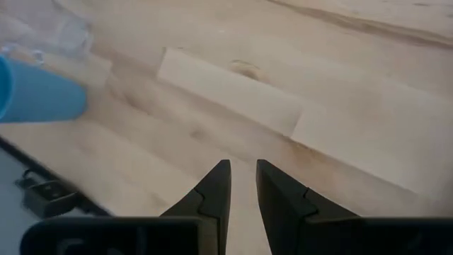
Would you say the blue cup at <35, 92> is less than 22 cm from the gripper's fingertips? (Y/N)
N
